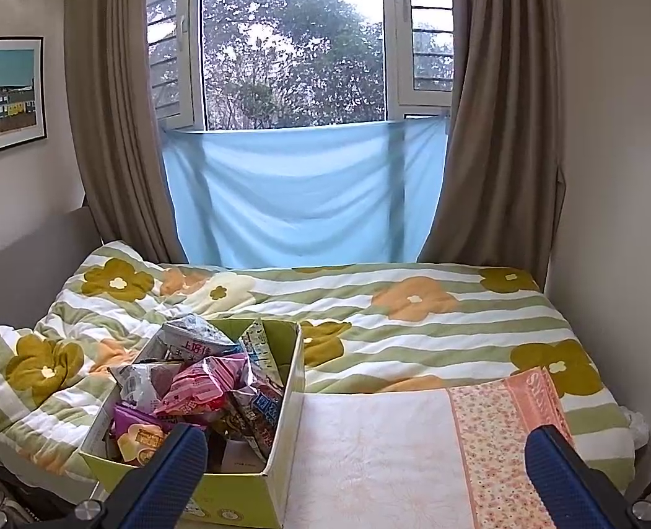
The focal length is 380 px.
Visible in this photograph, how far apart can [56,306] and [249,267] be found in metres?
0.979

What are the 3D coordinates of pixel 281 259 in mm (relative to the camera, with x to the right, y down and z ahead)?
(-216, -28, 1871)

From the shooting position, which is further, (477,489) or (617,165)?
(617,165)

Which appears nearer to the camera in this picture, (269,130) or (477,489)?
(477,489)

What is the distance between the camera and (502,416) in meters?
0.516

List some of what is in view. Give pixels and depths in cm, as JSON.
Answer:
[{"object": "box", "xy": [244, 502], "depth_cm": 35.0}]

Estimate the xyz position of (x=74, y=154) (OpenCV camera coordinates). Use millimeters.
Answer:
(-1264, -597, 1556)

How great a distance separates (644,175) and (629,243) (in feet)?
0.712

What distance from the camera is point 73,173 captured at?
1564mm

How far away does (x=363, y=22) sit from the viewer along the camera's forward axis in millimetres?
1485

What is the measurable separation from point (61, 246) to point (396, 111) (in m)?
1.591

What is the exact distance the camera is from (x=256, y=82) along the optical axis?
1624 mm

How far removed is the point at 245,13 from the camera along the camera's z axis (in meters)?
1.501

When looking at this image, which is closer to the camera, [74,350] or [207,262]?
[74,350]

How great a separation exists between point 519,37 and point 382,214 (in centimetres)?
103.2

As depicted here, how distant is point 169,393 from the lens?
0.436 metres

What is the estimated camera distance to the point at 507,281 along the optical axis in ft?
4.374

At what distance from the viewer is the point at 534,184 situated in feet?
4.564
